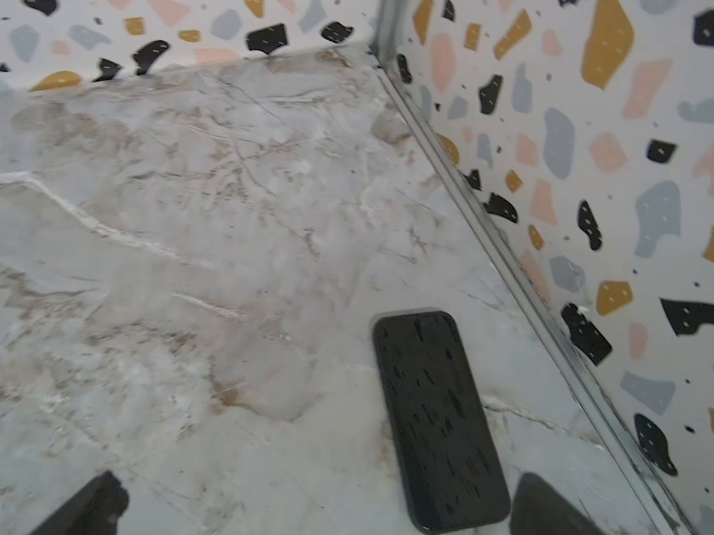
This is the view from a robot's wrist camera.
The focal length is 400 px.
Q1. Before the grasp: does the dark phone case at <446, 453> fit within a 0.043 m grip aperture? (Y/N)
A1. N

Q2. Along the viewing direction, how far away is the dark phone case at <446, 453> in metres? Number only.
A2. 0.300

